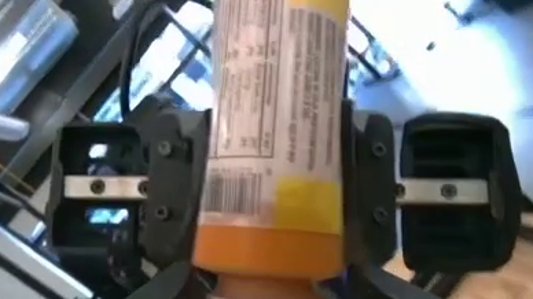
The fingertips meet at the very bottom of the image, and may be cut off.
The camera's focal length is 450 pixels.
1. Are my fingertips within 2 in of the yellow-orange bottle?
Yep.
